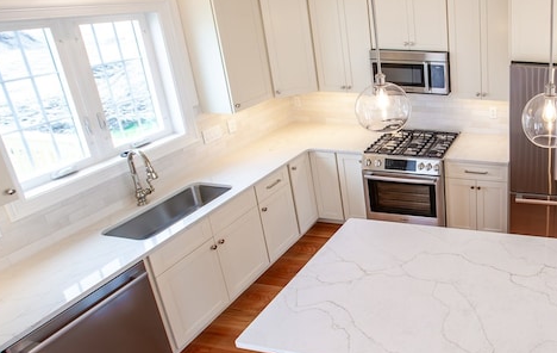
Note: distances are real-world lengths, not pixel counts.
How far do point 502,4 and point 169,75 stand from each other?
246 cm

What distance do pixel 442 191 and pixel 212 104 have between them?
6.33 ft

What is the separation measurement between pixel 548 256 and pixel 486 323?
0.61 metres

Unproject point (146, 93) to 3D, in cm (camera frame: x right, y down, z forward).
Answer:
(-96, -60, 388)

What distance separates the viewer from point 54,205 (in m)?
3.13

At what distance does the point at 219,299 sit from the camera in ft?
11.7

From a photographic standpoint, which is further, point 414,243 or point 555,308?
point 414,243

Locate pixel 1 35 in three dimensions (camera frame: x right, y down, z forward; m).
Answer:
(-1.52, -0.77, 2.98)

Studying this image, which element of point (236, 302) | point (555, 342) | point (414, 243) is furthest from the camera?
point (236, 302)

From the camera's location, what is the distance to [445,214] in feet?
13.5

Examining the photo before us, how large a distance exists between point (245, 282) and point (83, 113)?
1.61m

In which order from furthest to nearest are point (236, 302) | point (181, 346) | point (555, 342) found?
point (236, 302) → point (181, 346) → point (555, 342)

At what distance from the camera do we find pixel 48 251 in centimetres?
307

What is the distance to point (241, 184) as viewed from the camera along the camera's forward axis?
3.81 m

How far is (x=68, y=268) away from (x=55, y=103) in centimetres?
106

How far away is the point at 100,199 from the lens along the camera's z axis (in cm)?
342

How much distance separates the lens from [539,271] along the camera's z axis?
7.38 ft

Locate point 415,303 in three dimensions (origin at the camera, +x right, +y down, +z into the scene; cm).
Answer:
(59, 54, 217)

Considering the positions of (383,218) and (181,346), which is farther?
(383,218)

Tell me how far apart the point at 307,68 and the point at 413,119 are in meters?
1.07

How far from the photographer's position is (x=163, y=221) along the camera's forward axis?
3.69 m

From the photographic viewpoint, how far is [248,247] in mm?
3855
